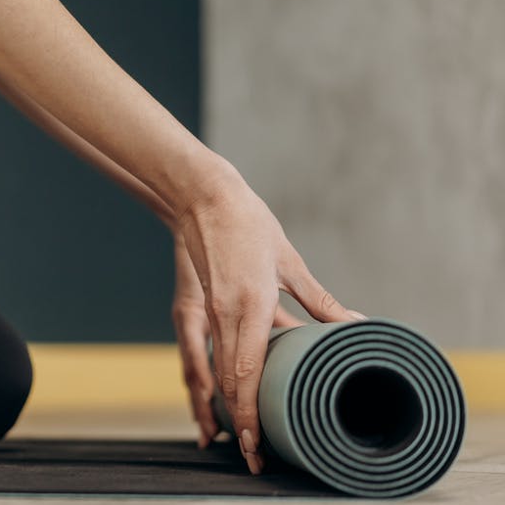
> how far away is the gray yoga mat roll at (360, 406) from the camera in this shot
140 cm
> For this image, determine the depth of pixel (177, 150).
138 cm
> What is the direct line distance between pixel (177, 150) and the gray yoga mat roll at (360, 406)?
22 cm
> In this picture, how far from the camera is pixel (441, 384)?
131 cm
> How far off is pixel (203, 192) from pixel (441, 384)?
20 cm
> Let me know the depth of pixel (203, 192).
137 cm
